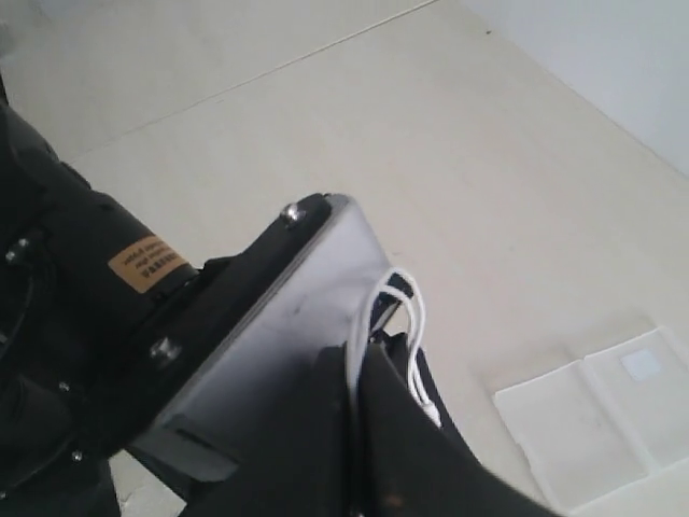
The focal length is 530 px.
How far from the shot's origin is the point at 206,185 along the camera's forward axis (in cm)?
70.0

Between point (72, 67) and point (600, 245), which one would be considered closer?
point (600, 245)

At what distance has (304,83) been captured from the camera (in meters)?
0.794

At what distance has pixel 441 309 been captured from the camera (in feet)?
1.852

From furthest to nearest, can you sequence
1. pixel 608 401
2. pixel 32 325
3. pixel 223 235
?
pixel 223 235, pixel 608 401, pixel 32 325

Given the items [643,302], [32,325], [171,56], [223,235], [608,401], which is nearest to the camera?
[32,325]

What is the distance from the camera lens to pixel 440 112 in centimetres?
73.1

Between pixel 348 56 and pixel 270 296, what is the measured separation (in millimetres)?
744

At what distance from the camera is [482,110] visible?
724 mm

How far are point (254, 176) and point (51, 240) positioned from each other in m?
0.531

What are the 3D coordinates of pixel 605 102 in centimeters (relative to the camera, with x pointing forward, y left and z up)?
(68.7, -33.7, 17.3)

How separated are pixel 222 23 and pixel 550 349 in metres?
0.729

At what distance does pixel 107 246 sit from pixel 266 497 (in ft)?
0.457

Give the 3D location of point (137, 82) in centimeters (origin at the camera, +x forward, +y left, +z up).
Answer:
(83.5, 32.0, 24.2)

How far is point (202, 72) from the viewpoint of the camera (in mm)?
834

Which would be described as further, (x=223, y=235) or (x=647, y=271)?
(x=223, y=235)

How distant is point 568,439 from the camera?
480 mm

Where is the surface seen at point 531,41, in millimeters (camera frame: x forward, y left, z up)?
(757, -267, 277)

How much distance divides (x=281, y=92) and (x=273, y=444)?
0.756 m

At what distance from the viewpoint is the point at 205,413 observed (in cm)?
12.8

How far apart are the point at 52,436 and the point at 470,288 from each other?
0.425 m

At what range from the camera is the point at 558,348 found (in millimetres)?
529

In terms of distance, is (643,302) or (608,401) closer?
(608,401)
